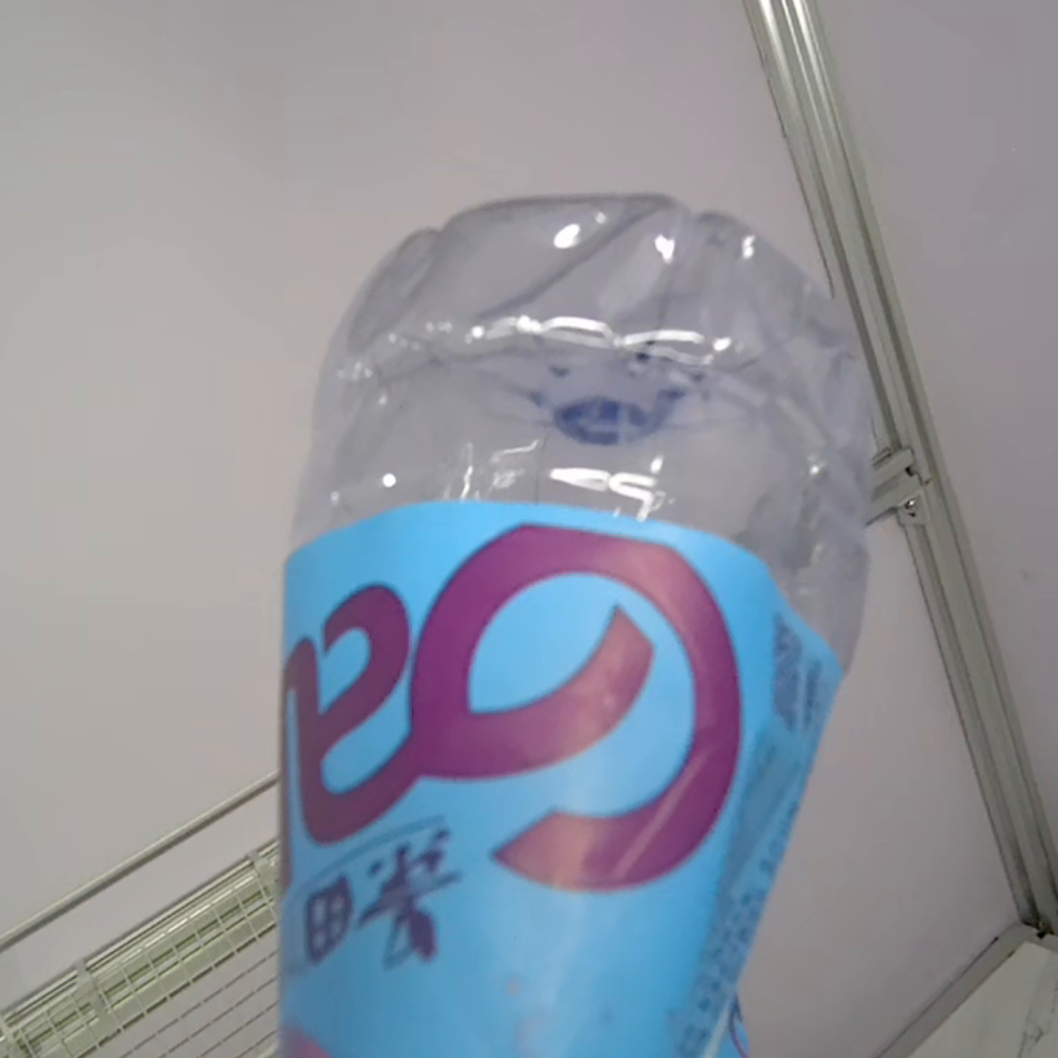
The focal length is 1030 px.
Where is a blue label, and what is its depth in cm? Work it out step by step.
Pixel: (555, 679)
Endpoints: (285, 868), (770, 883)
Span in pixels = √((770 - 285)² + (883 - 868)²) = 485 px
Actual span ≈ 3.9 cm
Depth = focal length · actual span / span in pixels = 1030 · 3.9 / 485 = 8.3 cm
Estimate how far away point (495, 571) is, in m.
0.079
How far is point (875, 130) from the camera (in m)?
0.731
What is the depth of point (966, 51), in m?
0.653
